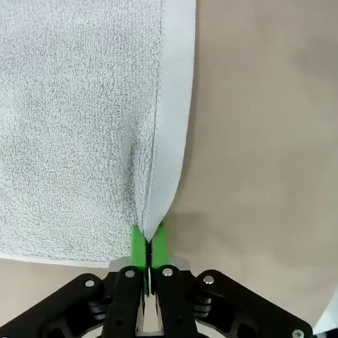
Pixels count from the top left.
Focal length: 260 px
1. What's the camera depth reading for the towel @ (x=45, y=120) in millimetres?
I'd estimate 129 mm.
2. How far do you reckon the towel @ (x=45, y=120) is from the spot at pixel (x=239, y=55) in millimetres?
Estimated: 111 mm.
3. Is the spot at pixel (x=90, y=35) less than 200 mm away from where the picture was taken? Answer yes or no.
yes
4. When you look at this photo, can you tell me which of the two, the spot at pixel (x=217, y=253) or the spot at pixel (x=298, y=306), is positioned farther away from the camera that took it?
Looks like the spot at pixel (x=298, y=306).
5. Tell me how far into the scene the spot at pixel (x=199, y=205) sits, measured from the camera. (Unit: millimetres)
149 mm or so.
